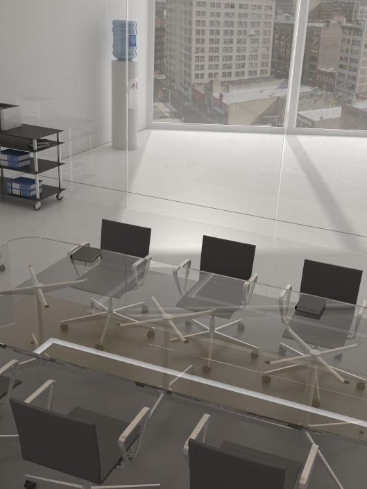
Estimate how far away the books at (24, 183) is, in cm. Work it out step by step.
Opposite edges: (6, 184), (42, 182)
True size ≈ 43.1 cm
Size in the image = √((42 − 6)² + (184 − 182)²) = 36 px
Focal length ≈ 620 px
Distance = focal length × true size ÷ size in the image = 620 × 43.1 ÷ 36 = 742.3 cm
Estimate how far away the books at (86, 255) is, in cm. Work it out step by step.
Opposite edges: (71, 253), (99, 257)
True size ≈ 20.1 cm
Size in the image = √((99 − 71)² + (257 − 253)²) = 28 px
Distance = focal length × true size ÷ size in the image = 620 × 20.1 ÷ 28 = 445.1 cm
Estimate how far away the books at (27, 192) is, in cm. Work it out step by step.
Opposite edges: (8, 193), (42, 191)
True size ≈ 41.0 cm
Size in the image = √((42 − 8)² + (193 − 191)²) = 34 px
Distance = focal length × true size ÷ size in the image = 620 × 41.0 ÷ 34 = 747.6 cm
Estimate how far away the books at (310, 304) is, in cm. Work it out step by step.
Opposite edges: (297, 301), (324, 307)
True size ≈ 17.5 cm
Size in the image = √((324 − 297)² + (307 − 301)²) = 28 px
Distance = focal length × true size ÷ size in the image = 620 × 17.5 ÷ 28 = 387.5 cm
